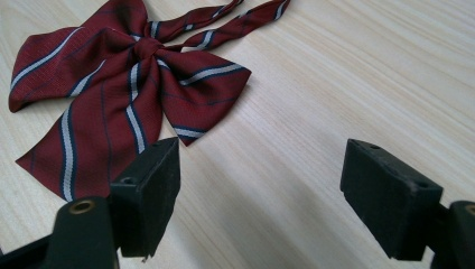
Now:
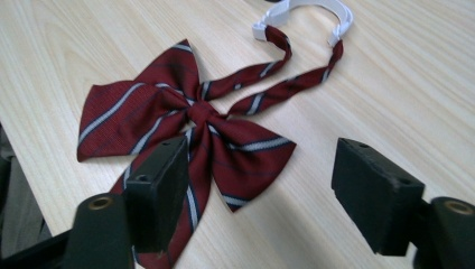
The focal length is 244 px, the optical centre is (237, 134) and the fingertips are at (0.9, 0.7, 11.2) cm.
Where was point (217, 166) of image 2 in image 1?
[168, 98]
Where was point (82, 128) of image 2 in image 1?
[15, 74]
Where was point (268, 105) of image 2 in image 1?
[222, 42]
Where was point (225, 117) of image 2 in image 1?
[175, 49]
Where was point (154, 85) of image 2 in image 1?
[99, 30]
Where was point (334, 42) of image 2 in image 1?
out of view
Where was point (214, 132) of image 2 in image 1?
[163, 65]
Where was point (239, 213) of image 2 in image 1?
[193, 147]
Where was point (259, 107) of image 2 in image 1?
[211, 40]
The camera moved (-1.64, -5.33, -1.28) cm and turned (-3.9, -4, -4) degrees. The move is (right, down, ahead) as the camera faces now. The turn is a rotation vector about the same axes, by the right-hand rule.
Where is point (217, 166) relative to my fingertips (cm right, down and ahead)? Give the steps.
In image 1: (168, 98)
Lens distortion: small
Without the rotation = (168, 98) rotated by (3.9, 4, 4) degrees = (189, 77)
Parallax in y = 77 - 166 = -89 px
Pixels from centre = 77 - 134 = -57 px
Depth = (focal length * move down - pixels from centre * move ahead) / parallax = (244 * (-5.33) - (-57) * (-1.28)) / (-89) = (-1300.52 - 72.96) / (-89) = -1373.48 / (-89) = 15.4 cm
Right of the camera = (x - centre x) * depth / focal length = (217 - 237) * 15.4 / 244 = -1.3 cm
Down from the camera = (y - centre y) * depth / focal length = (166 - 134) * 15.4 / 244 = 2.0 cm
From the fingertips = (right, down, depth) - fingertips = (-1.3, 2.0, 15.4) - (0.9, 0.7, 11.2) = (-2.2, 1.3, 4.2) cm
Between the fingers? no
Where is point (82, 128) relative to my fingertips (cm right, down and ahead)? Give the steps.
In image 1: (15, 74)
Lens distortion: small
Without the rotation = (15, 74) rotated by (3.9, 4, 4) degrees = (45, 46)
Parallax in y = 46 - 128 = -82 px
Pixels from centre = 46 - 134 = -88 px
Depth = (focal length * move down - pixels from centre * move ahead) / parallax = (244 * (-5.33) - (-88) * (-1.28)) / (-82) = (-1300.52 - 112.64) / (-82) = -1413.16 / (-82) = 17.2 cm
Right of the camera = (x - centre x) * depth / focal length = (82 - 237) * 17.2 / 244 = -10.9 cm
Down from the camera = (y - centre y) * depth / focal length = (128 - 134) * 17.2 / 244 = -0.4 cm
From the fingertips = (right, down, depth) - fingertips = (-10.9, -0.4, 17.2) - (0.9, 0.7, 11.2) = (-11.8, -1.1, 6.0) cm
Between the fingers? no
